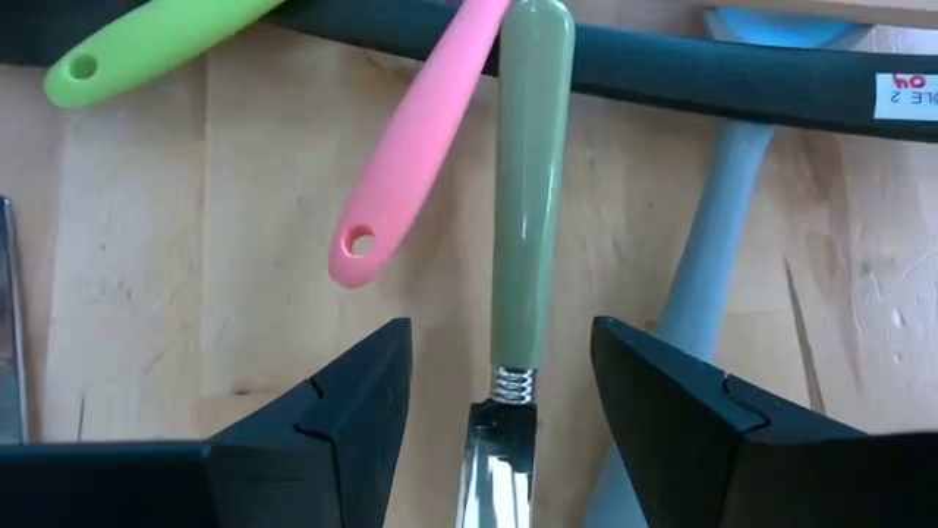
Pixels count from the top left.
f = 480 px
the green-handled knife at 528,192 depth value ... 12 cm
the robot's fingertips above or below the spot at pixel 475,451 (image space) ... above
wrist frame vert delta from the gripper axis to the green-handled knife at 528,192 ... 3 cm up
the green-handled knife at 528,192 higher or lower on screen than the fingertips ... higher
